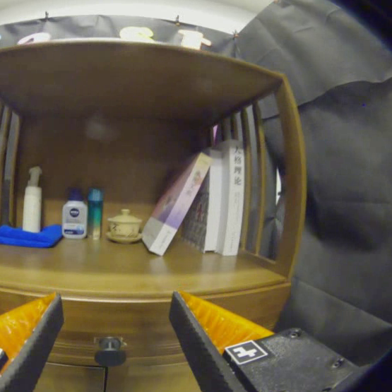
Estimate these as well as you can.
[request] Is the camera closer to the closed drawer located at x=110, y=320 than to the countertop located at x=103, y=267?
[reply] yes
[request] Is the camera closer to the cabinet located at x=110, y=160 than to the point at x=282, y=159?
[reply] yes
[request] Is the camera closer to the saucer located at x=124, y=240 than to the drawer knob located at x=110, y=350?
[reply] no
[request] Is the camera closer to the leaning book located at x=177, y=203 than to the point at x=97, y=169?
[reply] yes
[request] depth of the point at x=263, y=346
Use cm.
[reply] About 7.8 centimetres.
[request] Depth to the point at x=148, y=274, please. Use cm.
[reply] I'd estimate 31.5 centimetres.
